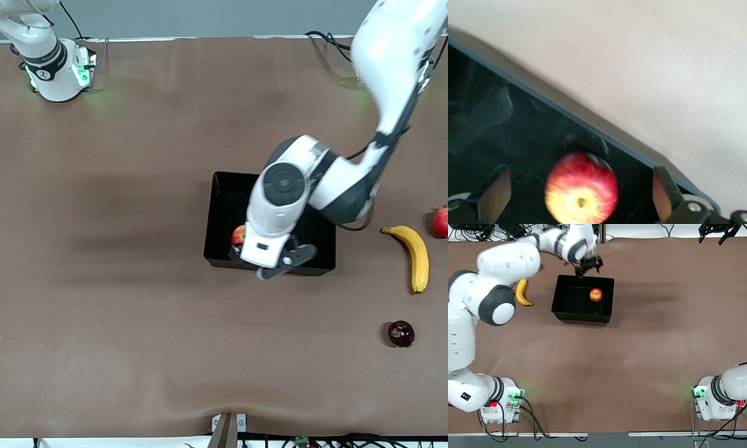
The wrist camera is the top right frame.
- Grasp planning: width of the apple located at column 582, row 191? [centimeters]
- Looks like 7.5 centimeters.
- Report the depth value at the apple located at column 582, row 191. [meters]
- 0.235 meters, roughly.
